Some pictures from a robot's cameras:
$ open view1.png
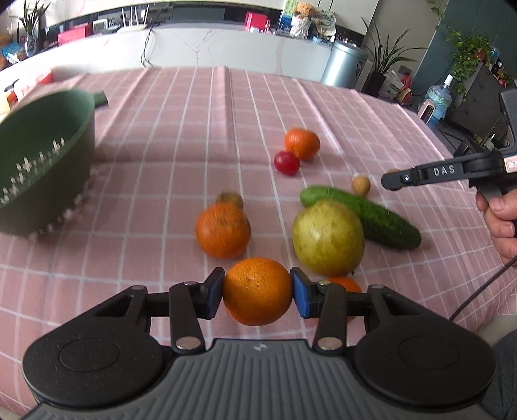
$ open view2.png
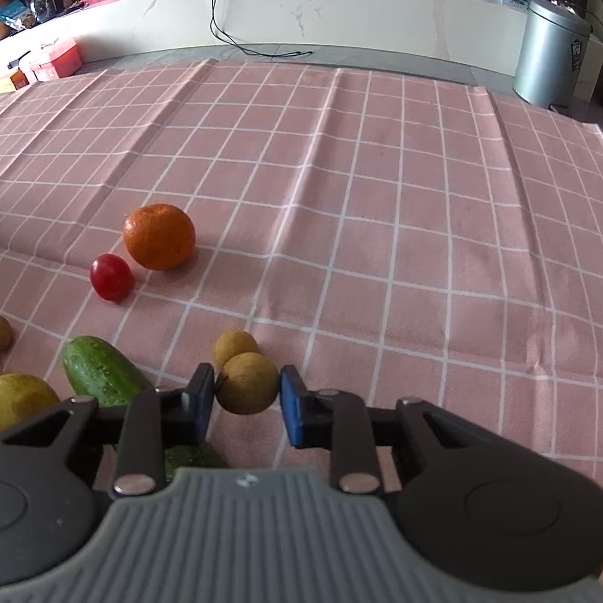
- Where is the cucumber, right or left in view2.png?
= left
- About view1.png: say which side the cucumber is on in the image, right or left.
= right
